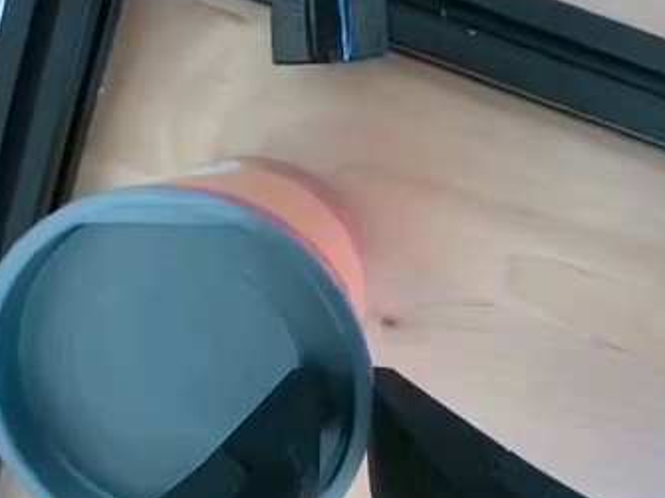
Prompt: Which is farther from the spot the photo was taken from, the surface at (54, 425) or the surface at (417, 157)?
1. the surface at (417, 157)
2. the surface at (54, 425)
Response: 1

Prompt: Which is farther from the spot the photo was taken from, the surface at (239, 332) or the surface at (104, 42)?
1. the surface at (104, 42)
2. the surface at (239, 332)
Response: 1

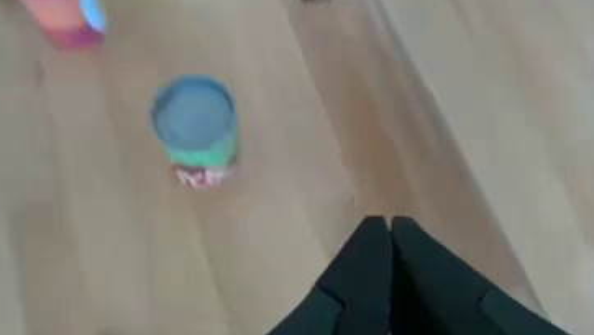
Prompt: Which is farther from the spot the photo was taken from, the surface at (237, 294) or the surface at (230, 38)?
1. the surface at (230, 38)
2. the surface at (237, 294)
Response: 1

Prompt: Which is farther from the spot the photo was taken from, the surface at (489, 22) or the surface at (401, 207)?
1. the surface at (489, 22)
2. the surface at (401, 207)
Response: 2

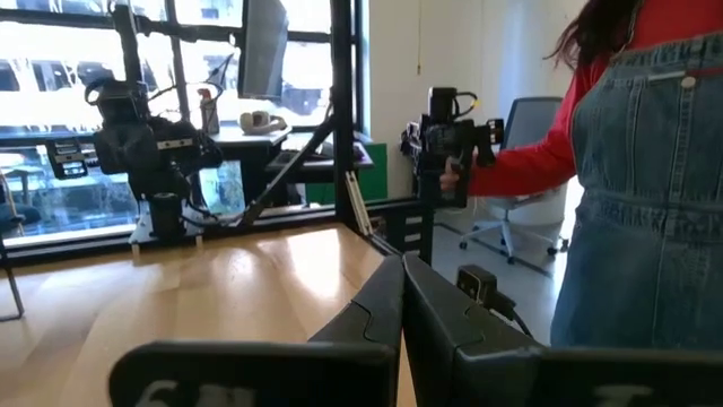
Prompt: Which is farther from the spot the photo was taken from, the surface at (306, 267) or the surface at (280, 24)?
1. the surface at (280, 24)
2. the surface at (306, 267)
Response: 1

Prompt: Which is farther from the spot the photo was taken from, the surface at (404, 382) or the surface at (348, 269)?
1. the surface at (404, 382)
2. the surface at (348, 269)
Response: 2

